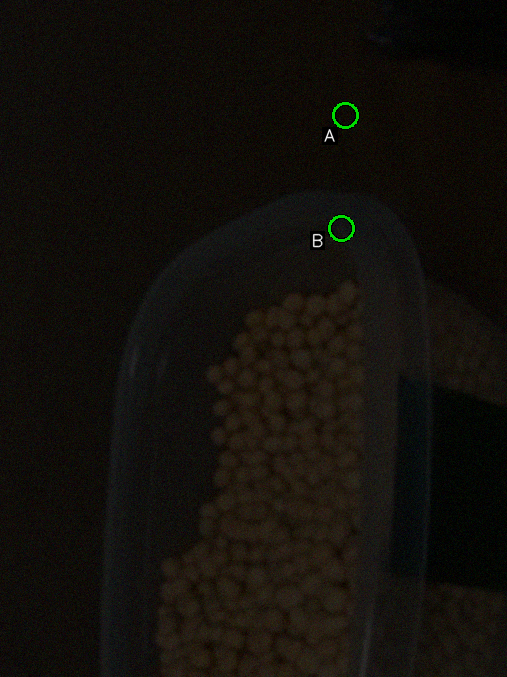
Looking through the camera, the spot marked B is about 278 mm away.
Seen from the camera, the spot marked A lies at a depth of 410 mm.
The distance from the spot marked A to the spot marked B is 141 mm.
